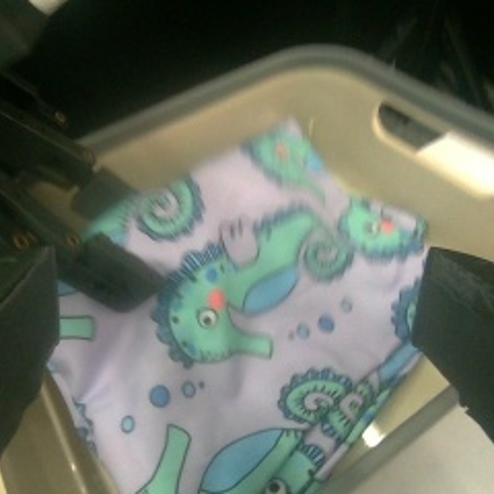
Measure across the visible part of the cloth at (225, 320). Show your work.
Real size ≈ 14.8 cm
Endpoints: (97, 223), (365, 426)
Apparent size = √((365 − 97)² + (426 − 223)²) = 336 px
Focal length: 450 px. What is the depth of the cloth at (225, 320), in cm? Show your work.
Depth = focal length × real size / apparent size = 450 × 14.8 / 336 = 19.8 cm
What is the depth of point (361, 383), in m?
0.197
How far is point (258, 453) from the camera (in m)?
0.178
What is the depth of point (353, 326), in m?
0.215
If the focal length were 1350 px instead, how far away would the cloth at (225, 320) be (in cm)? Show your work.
Depth = focal length × real size / apparent size = 1350 × 14.8 / 336 = 59.5 cm
